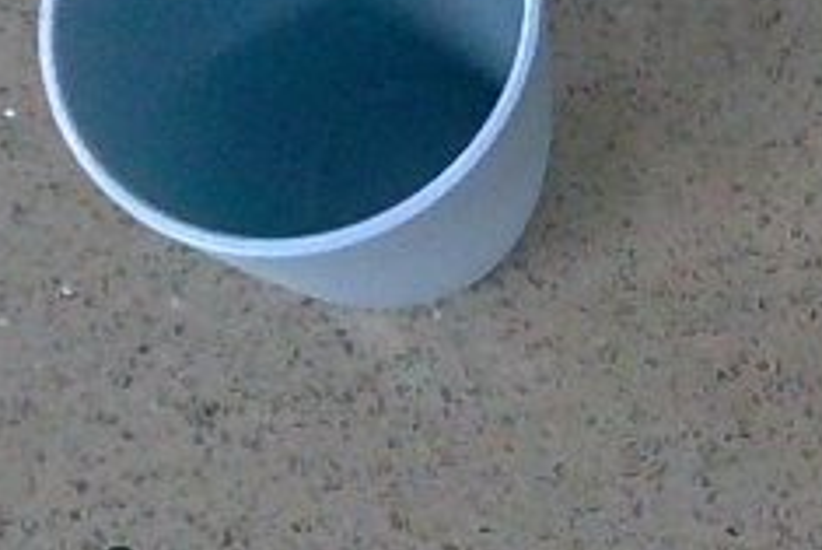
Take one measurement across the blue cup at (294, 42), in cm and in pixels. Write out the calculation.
True size ≈ 7.8 cm
Edge pixels: (40, 42), (547, 42)
Size in pixels = 547 - 40 = 507 px
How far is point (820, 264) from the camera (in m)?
0.31
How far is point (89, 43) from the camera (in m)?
0.22
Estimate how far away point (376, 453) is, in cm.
30.0
